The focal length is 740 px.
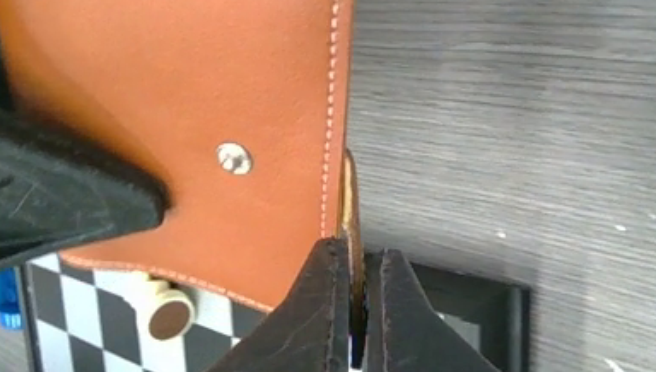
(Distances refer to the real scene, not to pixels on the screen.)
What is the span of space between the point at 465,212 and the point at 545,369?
6.5 cm

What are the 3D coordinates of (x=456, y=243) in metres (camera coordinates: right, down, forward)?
(0.050, 0.022, 0.283)

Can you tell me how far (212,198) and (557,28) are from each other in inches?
5.19

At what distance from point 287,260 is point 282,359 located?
95mm

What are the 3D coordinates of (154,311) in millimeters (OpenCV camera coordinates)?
(-74, 54, 326)

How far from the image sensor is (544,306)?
0.26m

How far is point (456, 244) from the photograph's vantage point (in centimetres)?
28.3

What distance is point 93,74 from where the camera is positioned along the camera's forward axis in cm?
16.0

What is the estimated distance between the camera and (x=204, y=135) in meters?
0.16

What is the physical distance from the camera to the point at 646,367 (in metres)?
0.24

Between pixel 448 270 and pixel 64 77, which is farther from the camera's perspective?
pixel 448 270

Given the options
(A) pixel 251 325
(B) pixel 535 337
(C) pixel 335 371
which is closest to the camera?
(C) pixel 335 371

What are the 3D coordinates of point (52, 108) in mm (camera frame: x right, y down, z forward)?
(-62, -18, 172)

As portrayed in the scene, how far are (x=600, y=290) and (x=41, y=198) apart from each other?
0.585 ft

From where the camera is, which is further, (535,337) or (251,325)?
(251,325)

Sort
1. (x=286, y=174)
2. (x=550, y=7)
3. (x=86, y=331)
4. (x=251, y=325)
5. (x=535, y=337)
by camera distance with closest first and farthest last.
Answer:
(x=286, y=174) → (x=550, y=7) → (x=535, y=337) → (x=251, y=325) → (x=86, y=331)

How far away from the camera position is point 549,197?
25.3 cm

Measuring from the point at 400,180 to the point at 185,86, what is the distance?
0.500 ft

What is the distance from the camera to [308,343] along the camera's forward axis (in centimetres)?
9.2

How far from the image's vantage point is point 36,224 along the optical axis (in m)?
0.18

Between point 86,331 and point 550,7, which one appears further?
point 86,331

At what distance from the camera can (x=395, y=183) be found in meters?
0.30

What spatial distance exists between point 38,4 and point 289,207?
2.63 inches
